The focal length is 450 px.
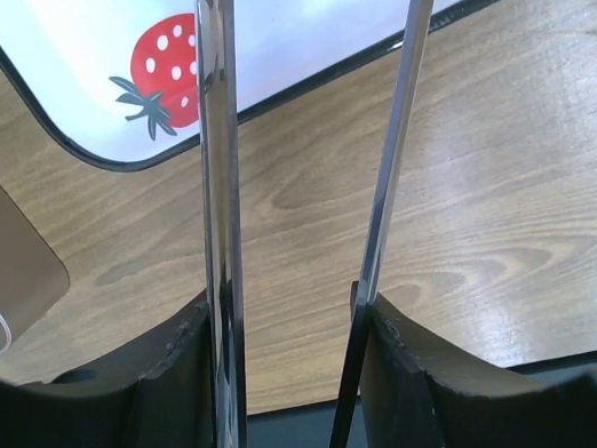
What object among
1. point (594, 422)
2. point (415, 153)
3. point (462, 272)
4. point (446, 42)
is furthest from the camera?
point (462, 272)

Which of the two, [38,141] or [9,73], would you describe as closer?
[9,73]

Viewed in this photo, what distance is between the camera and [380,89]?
195 millimetres

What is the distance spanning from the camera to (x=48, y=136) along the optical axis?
237mm

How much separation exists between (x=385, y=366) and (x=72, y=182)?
0.216 m

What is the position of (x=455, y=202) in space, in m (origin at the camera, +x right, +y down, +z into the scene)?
(0.074, -0.010, 0.212)

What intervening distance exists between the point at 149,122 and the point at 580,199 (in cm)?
20.2

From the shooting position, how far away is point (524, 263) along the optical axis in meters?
0.220

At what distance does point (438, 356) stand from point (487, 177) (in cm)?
14.0

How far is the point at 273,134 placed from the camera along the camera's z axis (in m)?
0.213

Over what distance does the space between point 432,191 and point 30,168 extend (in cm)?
21.8

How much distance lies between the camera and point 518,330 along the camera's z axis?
0.239 m

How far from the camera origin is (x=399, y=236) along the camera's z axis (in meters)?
0.226

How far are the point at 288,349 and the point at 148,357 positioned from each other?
0.200 meters

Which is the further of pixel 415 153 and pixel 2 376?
pixel 2 376

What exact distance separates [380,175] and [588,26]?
0.097 m

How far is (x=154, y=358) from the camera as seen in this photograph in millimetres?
84

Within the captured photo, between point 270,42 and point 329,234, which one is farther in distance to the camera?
point 329,234

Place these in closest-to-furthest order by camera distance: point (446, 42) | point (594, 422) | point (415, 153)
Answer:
point (594, 422)
point (446, 42)
point (415, 153)

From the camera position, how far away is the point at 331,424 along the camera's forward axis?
299 millimetres

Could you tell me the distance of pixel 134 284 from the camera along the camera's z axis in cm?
27.5

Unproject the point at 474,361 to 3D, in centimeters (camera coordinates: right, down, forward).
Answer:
(3.3, 2.6, 8.4)

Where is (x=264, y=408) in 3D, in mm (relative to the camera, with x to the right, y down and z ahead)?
(-24, 129, 306)
